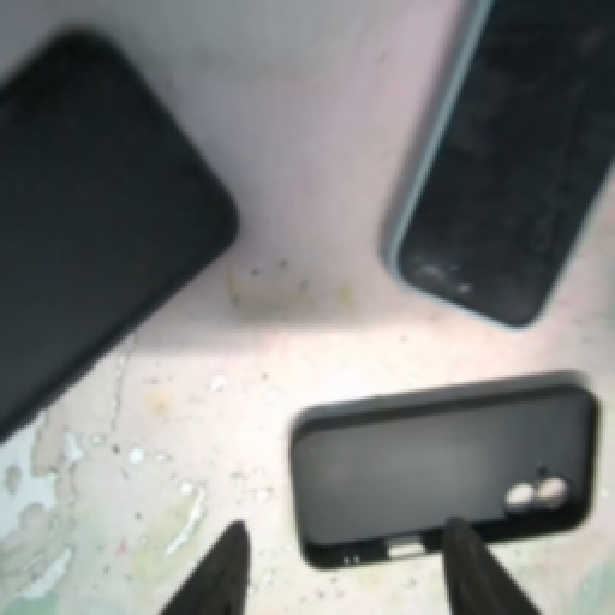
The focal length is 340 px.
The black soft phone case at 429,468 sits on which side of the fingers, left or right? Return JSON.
{"value": "right"}
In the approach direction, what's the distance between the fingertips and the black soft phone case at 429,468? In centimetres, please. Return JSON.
{"value_cm": 6.4}
